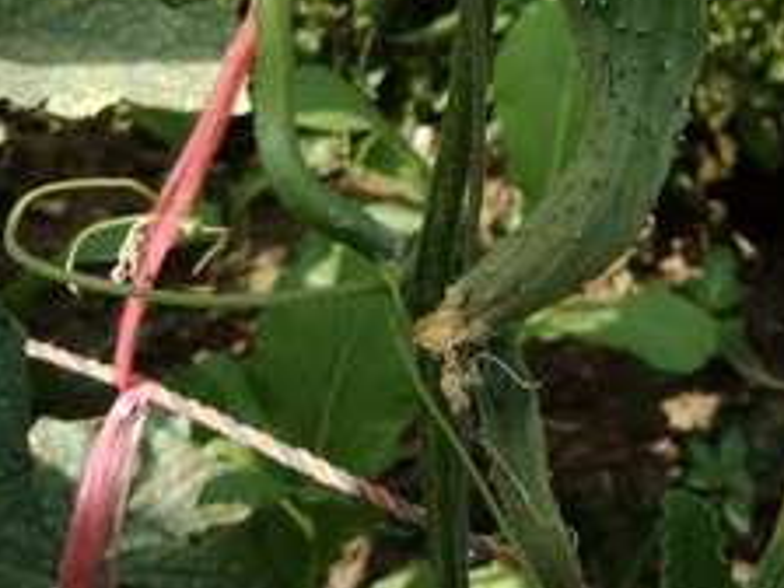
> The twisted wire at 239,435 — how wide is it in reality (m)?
0.005 m.
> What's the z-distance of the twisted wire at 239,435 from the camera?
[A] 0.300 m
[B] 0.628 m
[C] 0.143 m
B
